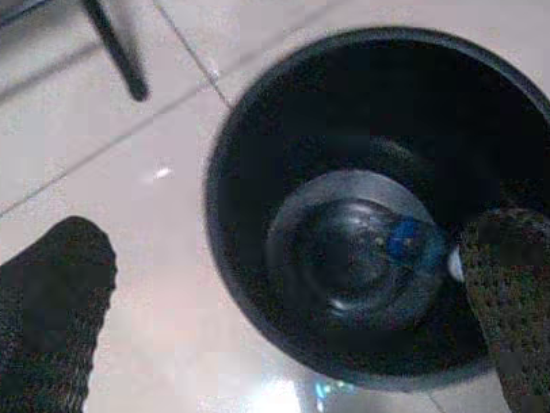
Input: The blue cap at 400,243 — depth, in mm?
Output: Around 590 mm
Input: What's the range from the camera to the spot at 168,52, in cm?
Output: Around 69.2 cm
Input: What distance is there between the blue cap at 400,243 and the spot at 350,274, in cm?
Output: Around 6.2 cm
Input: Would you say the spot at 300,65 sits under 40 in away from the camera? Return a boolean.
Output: True
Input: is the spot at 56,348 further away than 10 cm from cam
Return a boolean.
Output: False
